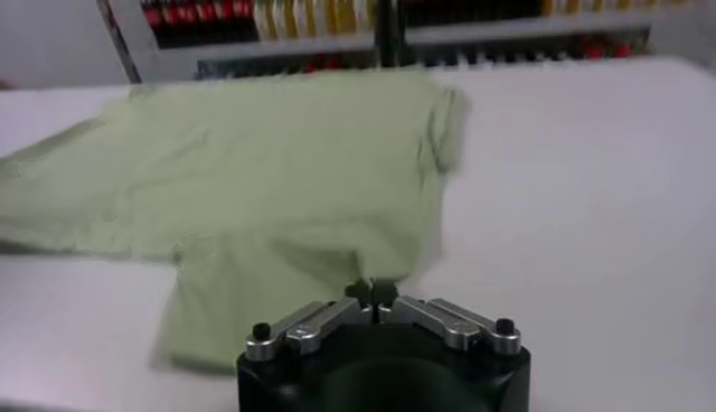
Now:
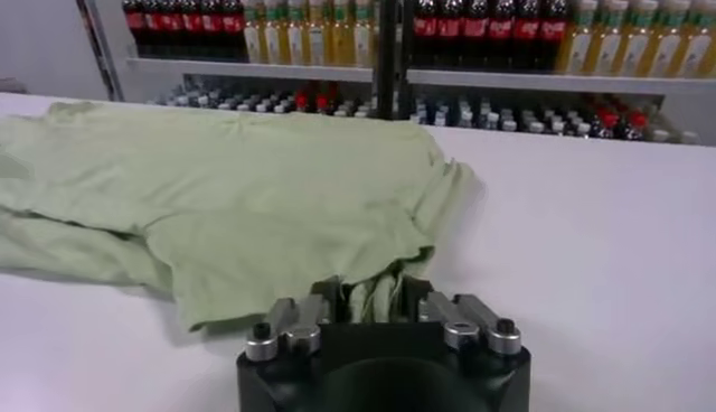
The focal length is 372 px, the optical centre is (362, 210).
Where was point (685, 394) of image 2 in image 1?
[593, 194]
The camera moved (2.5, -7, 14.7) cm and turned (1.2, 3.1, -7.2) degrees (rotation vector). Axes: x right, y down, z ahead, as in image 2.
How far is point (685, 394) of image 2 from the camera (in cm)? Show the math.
In image 1: (593, 194)
Lens distortion: small
With the camera's turn undone = (593, 194) rotated by (-1.2, -3.1, 7.2) degrees = (566, 229)
Shift in y = 229 - 394 = -165 px
Pixels from centre = 229 - 210 = 19 px
Depth = (focal length * move down - pixels from centre * move ahead) / shift = (372 * (-7) - 19 * 14.7) / (-165) = (-2604 - 279.3) / (-165) = -2883.3 / (-165) = 17.5 cm
